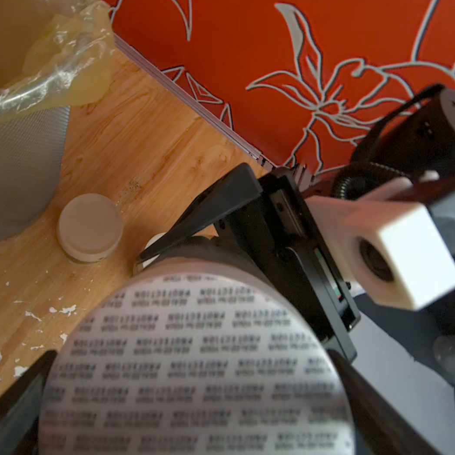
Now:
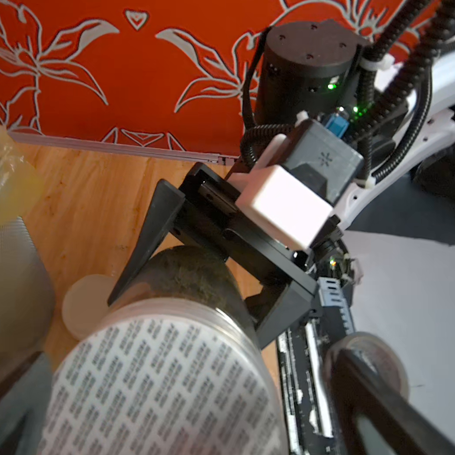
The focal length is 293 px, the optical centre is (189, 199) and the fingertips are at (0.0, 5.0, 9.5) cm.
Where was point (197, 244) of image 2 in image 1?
[239, 246]
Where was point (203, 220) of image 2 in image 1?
[258, 225]
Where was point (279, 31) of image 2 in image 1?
[452, 97]
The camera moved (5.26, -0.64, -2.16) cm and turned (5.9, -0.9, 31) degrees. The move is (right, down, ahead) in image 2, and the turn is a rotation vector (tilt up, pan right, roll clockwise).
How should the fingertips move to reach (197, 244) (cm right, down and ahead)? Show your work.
In image 1: (239, 246)
Lens distortion: small
With the camera's turn undone = (239, 246) rotated by (-5.9, 0.9, -31) degrees = (270, 242)
Shift in x = 270 − 197 = 73 px
Pixels from centre = 270 − 189 = 81 px
Depth = (focal length × move right − pixels from centre × move ahead) ÷ shift = (293 × 5.26 − 81 × (-2.16)) ÷ 73 = (1541.18 − (-174.96)) ÷ 73 = 1716.14 ÷ 73 = 23.5 cm
Right of the camera ≈ 0.6 cm
Down from the camera ≈ 3.3 cm
Offset = (right, down, depth) − fingertips = (0.6, 3.3, 23.5) − (0.0, 5.0, 9.5) = (0.6, -1.7, 14.0) cm
Would the fingertips close on that exact spot? no
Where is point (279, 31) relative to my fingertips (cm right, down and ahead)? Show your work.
In image 1: (452, 97)
Lens distortion: small
With the camera's turn undone = (452, 97) rotated by (-5.9, 0.9, -31) degrees = (367, 12)
Shift in x = 367 − 279 = 88 px
Pixels from centre = 367 − 189 = 178 px
Depth = (focal length × move right − pixels from centre × move ahead) ÷ shift = (293 × 5.26 − 178 × (-2.16)) ÷ 88 = (1541.18 − (-384.48)) ÷ 88 = 1925.66 ÷ 88 = 21.9 cm
Right of the camera ≈ 6.7 cm
Down from the camera ≈ -11.8 cm
Offset = (right, down, depth) − fingertips = (6.7, -11.8, 21.9) − (0.0, 5.0, 9.5) = (6.7, -16.8, 12.4) cm
Would the fingertips close on that exact spot? no
